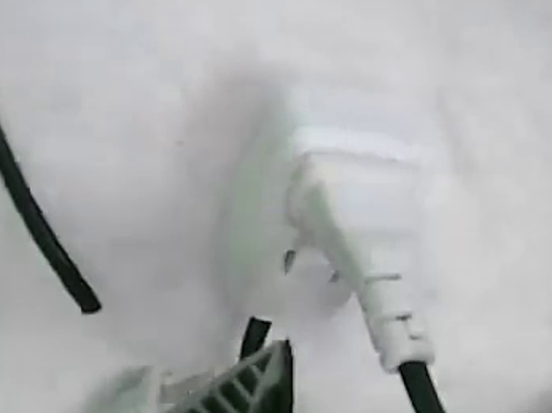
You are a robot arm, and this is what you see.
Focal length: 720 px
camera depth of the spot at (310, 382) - 0.193 m
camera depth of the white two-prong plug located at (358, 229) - 0.125 m
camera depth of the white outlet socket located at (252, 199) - 0.156 m
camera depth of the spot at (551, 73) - 0.147 m
